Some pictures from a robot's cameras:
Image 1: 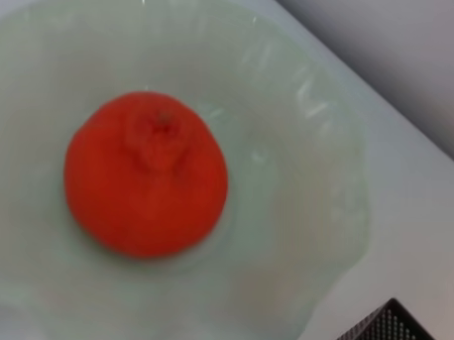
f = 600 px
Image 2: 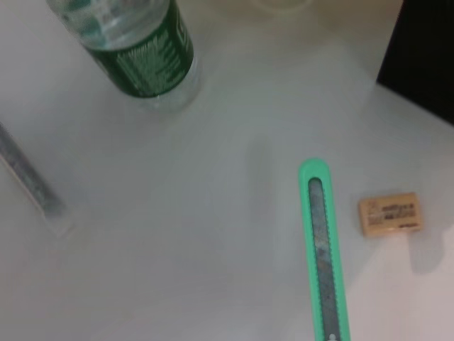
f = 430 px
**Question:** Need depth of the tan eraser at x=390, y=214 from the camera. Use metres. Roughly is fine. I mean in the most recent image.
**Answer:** Estimated at 0.25 m.

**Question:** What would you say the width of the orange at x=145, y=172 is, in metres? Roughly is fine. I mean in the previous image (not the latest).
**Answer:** Around 0.08 m across.

